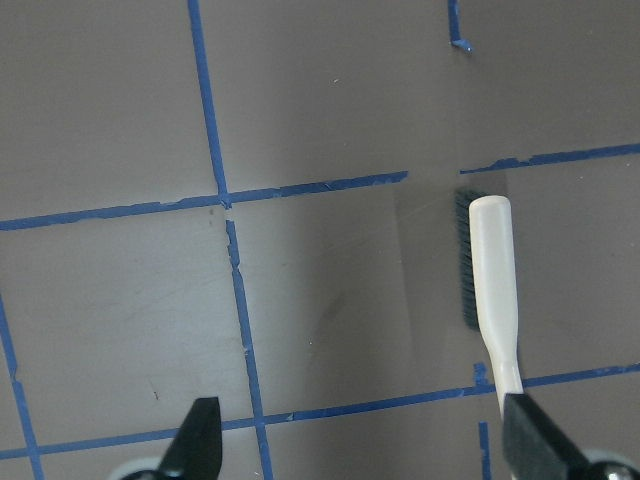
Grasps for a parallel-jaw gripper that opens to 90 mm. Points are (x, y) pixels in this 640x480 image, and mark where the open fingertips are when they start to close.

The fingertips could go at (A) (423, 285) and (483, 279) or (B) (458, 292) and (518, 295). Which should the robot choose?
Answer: B

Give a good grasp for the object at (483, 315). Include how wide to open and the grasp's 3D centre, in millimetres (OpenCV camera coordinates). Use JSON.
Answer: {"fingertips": [[458, 294], [518, 287]], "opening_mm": 57, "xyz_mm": [160, 47, 447]}

